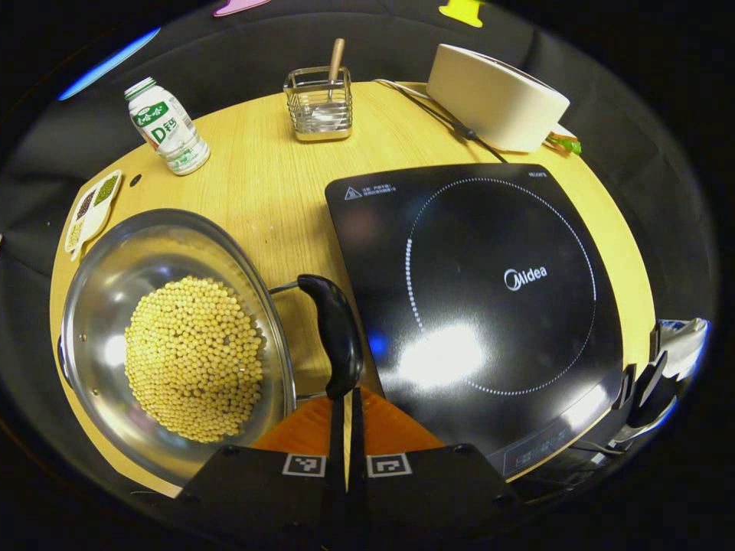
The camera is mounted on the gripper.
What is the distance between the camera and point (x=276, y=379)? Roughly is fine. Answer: 17 centimeters
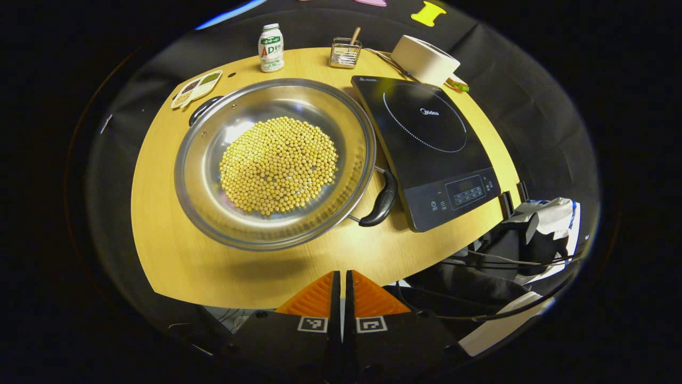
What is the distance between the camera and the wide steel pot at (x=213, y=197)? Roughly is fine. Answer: 21 centimeters
